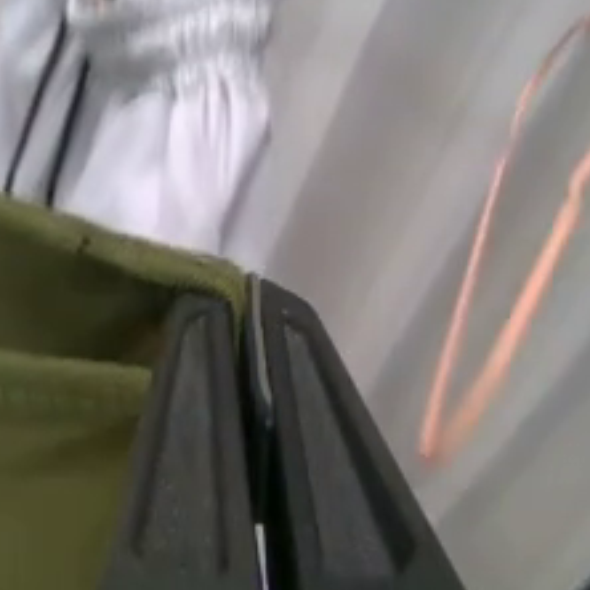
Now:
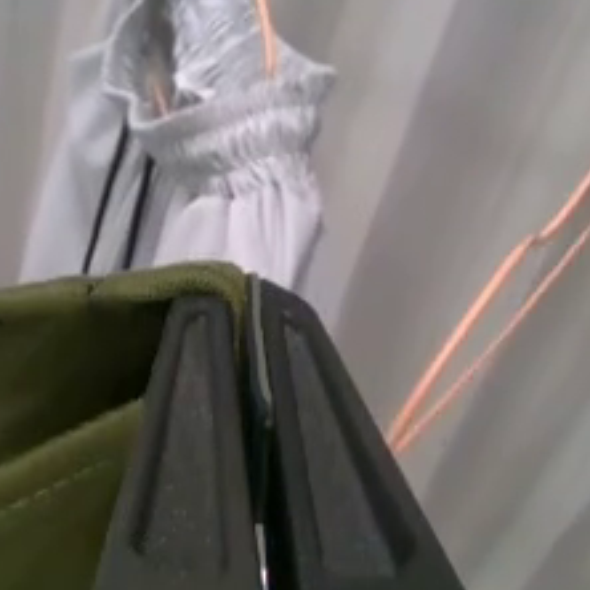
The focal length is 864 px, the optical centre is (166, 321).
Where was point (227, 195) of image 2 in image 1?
[169, 94]
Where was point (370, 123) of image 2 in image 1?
[308, 73]
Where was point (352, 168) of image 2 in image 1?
[286, 118]
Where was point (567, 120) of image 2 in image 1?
[501, 84]
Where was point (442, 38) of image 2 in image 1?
out of view
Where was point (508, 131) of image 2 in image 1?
[444, 91]
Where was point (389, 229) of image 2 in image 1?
[319, 183]
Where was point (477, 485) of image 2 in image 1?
[386, 444]
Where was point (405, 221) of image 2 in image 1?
[335, 176]
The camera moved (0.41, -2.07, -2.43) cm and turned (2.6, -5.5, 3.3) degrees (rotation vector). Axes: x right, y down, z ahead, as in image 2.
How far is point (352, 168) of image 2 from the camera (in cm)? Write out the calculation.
In image 1: (286, 118)
Lens distortion: small
Corrected for the turn = (286, 118) rotated by (-2.6, 5.5, -3.3) degrees = (359, 147)
Parallax in y = 147 − 168 = -21 px
Pixels from centre = 147 − 321 = -174 px
Depth = (focal length × move down − pixels from centre × move ahead) / parallax = (864 × (-2.07) − (-174) × (-2.43)) / (-21) = (-1788.48 − 422.82) / (-21) = -2211.3 / (-21) = 105.3 cm
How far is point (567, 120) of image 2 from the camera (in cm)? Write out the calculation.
In image 1: (501, 84)
Lens distortion: small
Corrected for the turn = (501, 84) rotated by (-2.6, 5.5, -3.3) degrees = (582, 95)
Parallax in y = 95 − 120 = -25 px
Pixels from centre = 95 − 321 = -226 px
Depth = (focal length × move down − pixels from centre × move ahead) / parallax = (864 × (-2.07) − (-226) × (-2.43)) / (-25) = (-1788.48 − 549.18) / (-25) = -2337.66 / (-25) = 93.5 cm
